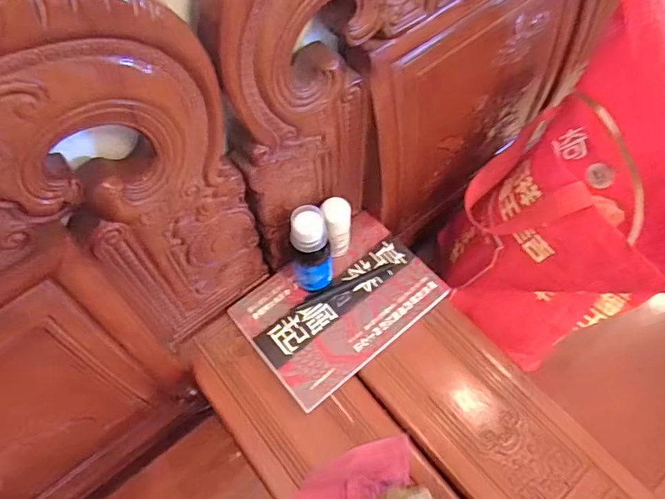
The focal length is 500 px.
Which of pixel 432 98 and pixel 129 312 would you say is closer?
pixel 129 312

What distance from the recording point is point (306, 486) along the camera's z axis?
52.6 cm

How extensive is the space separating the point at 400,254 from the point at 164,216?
1.061 ft

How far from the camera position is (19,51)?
26.0 cm

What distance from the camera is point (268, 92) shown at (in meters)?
0.406

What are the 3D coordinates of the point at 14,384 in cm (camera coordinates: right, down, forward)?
(-28.7, 12.2, 43.8)

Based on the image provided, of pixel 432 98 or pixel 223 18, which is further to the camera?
pixel 432 98

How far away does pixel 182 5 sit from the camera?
353 millimetres

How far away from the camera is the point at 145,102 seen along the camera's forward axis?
13.30 inches

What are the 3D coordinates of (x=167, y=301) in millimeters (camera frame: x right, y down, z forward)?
(-178, 56, 528)

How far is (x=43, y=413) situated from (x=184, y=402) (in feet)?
0.683

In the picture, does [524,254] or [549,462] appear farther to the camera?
[524,254]

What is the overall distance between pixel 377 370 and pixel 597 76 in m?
0.402

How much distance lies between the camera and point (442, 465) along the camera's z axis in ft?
1.800

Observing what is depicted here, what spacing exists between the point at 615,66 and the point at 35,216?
1.813 feet

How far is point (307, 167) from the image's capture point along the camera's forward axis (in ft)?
1.738

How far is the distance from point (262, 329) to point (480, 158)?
0.429 meters

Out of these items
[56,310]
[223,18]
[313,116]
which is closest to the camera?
[223,18]

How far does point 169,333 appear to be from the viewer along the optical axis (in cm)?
57.2

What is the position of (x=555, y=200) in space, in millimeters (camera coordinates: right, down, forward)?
(254, -55, 580)

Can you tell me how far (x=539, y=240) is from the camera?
2.021 feet

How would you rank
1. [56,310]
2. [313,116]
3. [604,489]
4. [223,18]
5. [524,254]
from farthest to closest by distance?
1. [524,254]
2. [604,489]
3. [313,116]
4. [56,310]
5. [223,18]

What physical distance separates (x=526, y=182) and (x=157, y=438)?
0.590 meters
